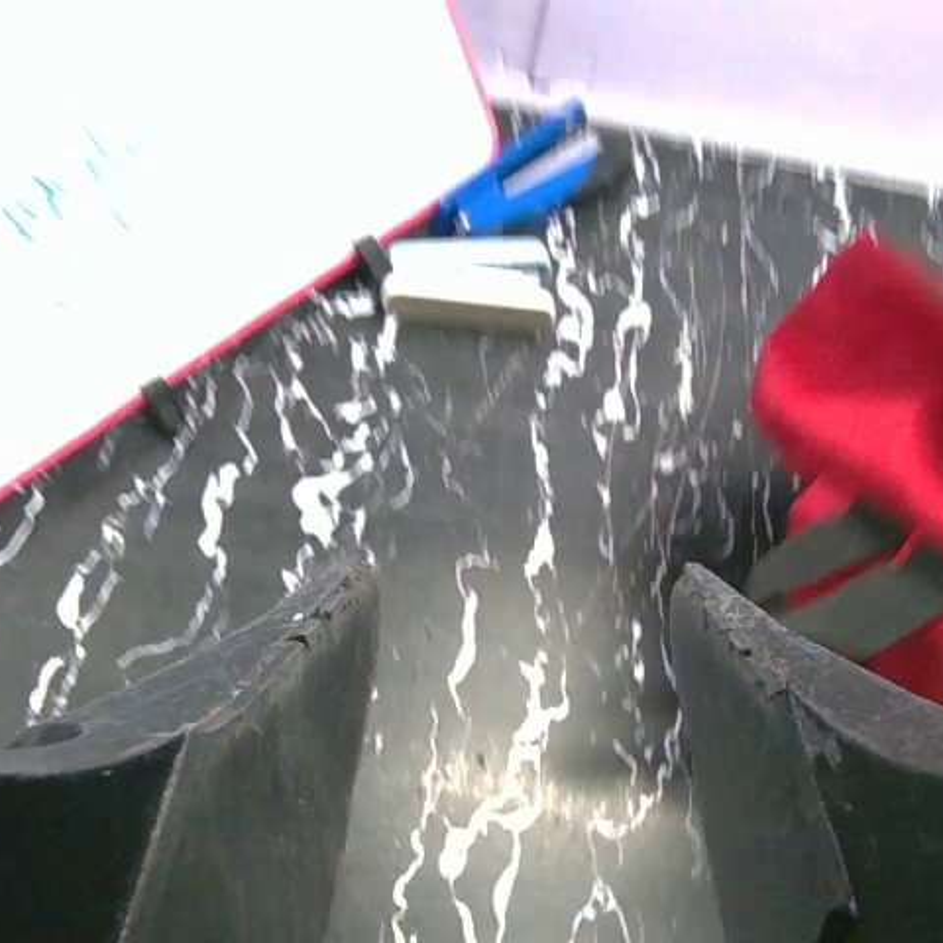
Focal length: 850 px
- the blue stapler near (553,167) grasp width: 5.4 cm
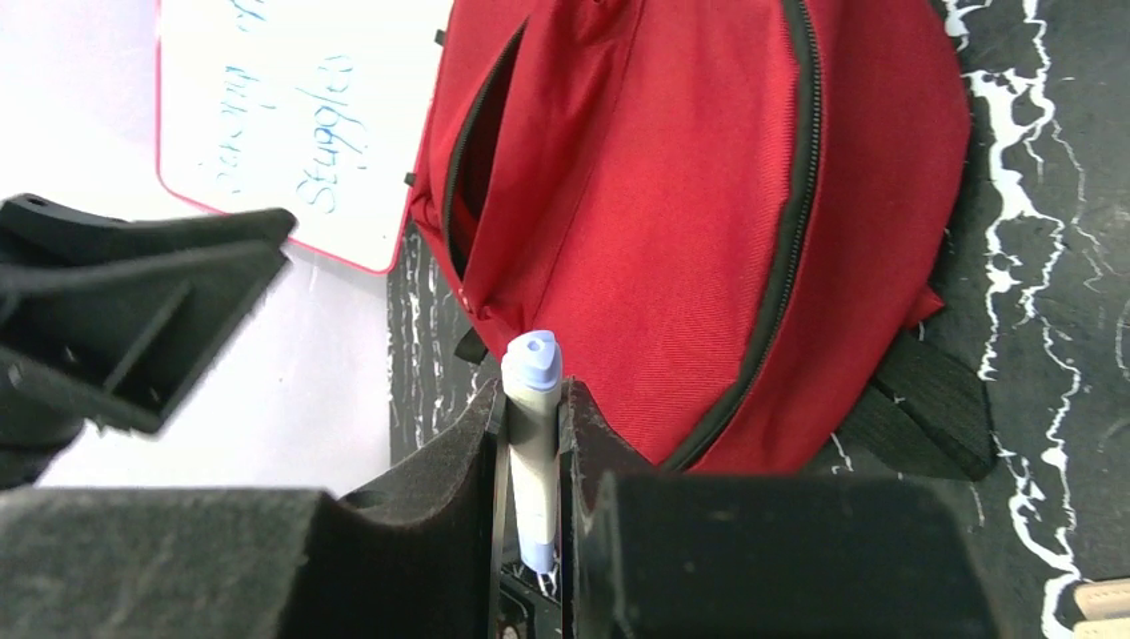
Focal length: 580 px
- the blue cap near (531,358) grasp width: 1.3 cm
